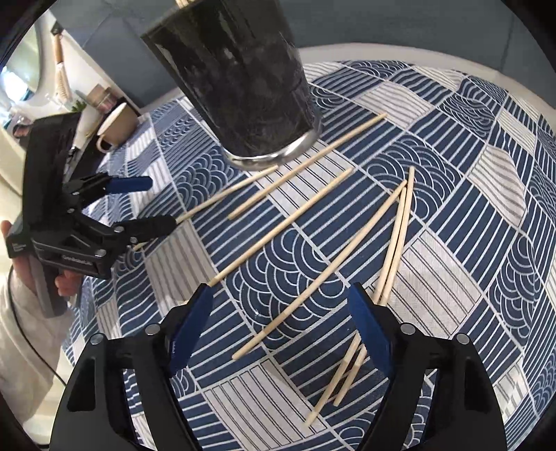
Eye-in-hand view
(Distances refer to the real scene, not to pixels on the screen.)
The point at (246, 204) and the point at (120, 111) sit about 42cm from each other.
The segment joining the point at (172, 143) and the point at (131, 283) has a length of 21cm.
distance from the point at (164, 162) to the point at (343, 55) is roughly 33cm
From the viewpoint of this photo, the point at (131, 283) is 20cm away.
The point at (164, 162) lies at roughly 26cm from the camera.
